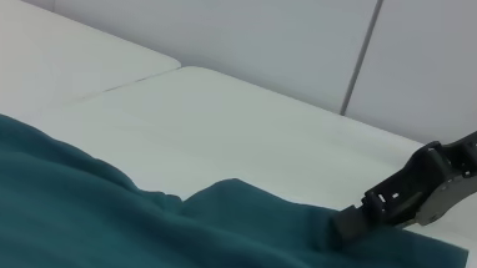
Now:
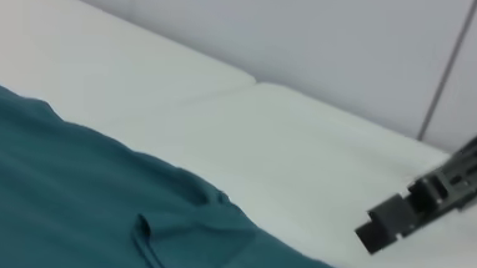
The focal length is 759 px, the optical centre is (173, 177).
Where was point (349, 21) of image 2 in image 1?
[267, 3]
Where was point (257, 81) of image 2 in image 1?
[182, 65]
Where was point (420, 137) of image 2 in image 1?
[342, 112]
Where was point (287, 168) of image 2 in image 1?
[211, 150]
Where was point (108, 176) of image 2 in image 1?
[26, 167]
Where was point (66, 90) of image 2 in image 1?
out of view
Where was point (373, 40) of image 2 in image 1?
[292, 20]
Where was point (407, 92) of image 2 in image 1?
[328, 70]
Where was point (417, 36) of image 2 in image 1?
[334, 14]
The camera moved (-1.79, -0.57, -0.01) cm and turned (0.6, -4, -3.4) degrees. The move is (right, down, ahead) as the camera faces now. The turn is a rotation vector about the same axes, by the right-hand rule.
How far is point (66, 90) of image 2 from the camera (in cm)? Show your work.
In image 1: out of view, so can't triangulate
Depth by eye ≈ 66.6 cm
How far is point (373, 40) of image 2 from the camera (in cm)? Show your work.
In image 1: (292, 20)
Lens distortion: small
Without the rotation = (292, 20) rotated by (-0.6, 4, 3.4) degrees = (356, 35)
Disparity in x = 356 - 373 = -17 px
Pixels from centre = 356 - 173 = 183 px
Depth = (focal length * move right - pixels from centre * move ahead) / disparity = (759 * (-1.79) - 183 * (-0.01)) / (-17) = (-1358.61 - (-1.83)) / (-17) = -1356.78 / (-17) = 79.8 cm
